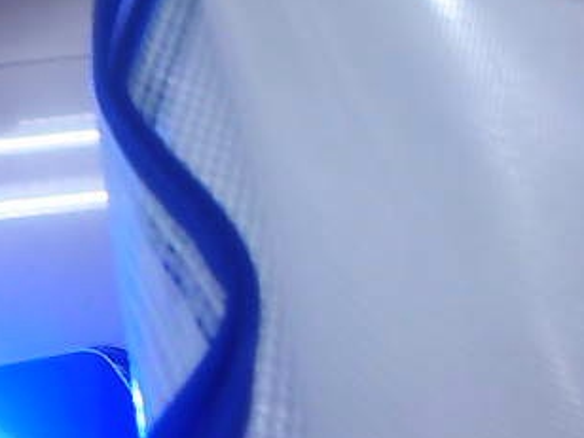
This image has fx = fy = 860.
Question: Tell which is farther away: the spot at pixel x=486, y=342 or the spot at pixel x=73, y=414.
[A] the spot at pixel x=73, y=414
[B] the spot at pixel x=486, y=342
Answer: [A] the spot at pixel x=73, y=414

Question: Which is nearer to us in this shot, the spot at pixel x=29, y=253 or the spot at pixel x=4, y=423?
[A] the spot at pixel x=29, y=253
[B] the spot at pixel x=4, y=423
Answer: [B] the spot at pixel x=4, y=423

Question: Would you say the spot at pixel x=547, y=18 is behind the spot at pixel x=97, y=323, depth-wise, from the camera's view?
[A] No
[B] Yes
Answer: [A] No

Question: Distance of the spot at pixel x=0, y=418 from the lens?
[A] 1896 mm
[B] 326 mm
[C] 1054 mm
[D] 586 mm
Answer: [C] 1054 mm

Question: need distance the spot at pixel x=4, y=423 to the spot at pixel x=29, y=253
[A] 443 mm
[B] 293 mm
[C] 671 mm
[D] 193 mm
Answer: [B] 293 mm

